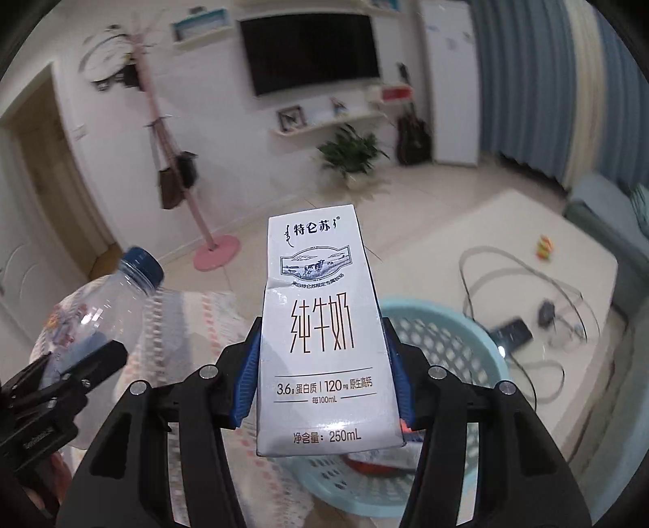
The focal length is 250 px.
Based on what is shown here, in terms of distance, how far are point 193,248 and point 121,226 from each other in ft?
2.039

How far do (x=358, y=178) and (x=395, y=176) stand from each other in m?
0.464

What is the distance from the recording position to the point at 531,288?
1.779ft

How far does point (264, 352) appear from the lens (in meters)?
0.096

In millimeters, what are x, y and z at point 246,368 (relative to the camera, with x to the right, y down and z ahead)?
(-28, 37, 80)

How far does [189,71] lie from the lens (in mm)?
1059

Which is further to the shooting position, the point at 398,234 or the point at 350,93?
the point at 350,93

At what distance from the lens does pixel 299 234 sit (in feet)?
0.433

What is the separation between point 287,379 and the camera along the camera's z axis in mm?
87

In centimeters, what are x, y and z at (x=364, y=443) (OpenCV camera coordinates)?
(1.4, 6.1, 6.9)

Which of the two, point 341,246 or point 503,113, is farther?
point 503,113

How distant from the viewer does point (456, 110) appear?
169.8cm

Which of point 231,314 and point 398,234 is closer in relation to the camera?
point 231,314

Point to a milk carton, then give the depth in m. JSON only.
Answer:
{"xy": [322, 337], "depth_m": 0.097}

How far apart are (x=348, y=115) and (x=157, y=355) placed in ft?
6.441

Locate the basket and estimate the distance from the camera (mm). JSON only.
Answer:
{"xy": [458, 349], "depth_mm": 287}

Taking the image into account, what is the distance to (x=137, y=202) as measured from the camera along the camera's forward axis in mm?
1346

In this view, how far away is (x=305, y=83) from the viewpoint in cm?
141.5

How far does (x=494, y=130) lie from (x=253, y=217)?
2.397 m
